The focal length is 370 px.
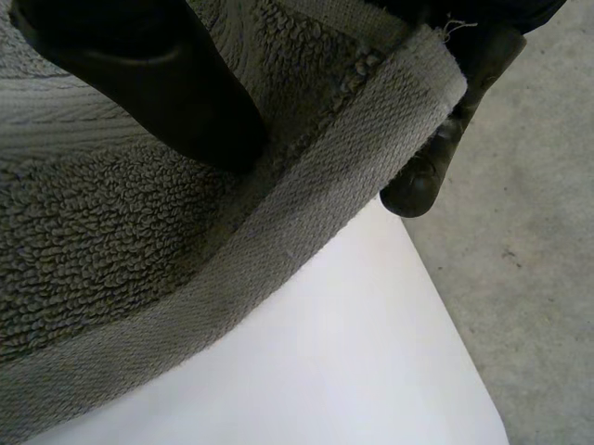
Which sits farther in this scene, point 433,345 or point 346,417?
point 433,345

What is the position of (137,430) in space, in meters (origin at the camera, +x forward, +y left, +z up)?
(0.153, 0.066, -0.090)

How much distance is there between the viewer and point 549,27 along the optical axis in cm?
41.1

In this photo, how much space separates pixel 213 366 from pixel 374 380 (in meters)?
0.169

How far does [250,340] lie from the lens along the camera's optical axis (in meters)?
0.221

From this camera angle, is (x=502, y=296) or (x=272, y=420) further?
(x=502, y=296)

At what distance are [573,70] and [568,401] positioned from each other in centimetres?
40.3

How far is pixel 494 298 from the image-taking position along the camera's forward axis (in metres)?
0.485

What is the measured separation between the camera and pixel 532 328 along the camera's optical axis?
0.467 metres

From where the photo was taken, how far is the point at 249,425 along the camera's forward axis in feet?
0.642

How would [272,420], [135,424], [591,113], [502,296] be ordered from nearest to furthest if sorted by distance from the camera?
1. [135,424]
2. [272,420]
3. [591,113]
4. [502,296]

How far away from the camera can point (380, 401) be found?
302 millimetres

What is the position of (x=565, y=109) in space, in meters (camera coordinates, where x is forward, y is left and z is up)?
(0.414, -0.311, 0.126)

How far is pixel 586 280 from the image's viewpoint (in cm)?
42.9

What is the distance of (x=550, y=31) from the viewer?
1.349 feet

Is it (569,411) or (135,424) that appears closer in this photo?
(135,424)

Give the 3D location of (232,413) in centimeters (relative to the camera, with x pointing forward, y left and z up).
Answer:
(19.1, 3.2, -10.2)

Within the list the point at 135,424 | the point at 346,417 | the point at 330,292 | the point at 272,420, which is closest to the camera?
the point at 135,424

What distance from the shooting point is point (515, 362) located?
48.3 centimetres

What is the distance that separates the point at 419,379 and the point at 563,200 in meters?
0.273

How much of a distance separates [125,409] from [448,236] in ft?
1.497

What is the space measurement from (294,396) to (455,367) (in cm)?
31.4

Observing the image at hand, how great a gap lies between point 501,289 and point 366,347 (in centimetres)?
26.6
